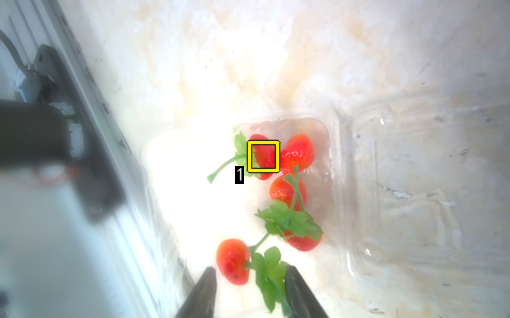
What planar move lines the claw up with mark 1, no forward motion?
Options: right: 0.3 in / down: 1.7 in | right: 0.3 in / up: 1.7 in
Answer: right: 0.3 in / up: 1.7 in
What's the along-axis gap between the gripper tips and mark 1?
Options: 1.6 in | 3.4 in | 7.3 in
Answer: 1.6 in
